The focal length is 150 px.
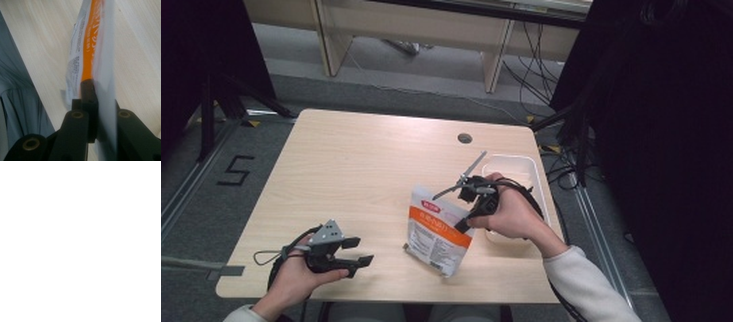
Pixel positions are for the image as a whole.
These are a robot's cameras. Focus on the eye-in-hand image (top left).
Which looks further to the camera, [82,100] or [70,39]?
[70,39]

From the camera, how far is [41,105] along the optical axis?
1.158 feet

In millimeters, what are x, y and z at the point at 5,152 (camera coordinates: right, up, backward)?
(-155, -150, -299)

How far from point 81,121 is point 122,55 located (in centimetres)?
18.6

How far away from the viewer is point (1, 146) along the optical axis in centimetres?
29.5

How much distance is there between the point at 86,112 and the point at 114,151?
0.022 meters

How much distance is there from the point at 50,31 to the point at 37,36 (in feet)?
0.085

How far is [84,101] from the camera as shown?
82 mm

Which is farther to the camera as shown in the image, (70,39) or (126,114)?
(70,39)

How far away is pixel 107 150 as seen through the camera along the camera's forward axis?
0.073m

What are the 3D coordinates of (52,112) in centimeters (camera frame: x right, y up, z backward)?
(-4.9, -5.6, -25.6)

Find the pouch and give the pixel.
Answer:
[94,60]

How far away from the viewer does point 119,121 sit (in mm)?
69

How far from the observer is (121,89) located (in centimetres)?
23.2

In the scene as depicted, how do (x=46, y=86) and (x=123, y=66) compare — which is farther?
(x=46, y=86)

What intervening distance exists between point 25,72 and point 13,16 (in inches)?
5.09

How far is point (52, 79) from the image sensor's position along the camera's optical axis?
257 millimetres

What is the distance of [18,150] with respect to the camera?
5.3 cm
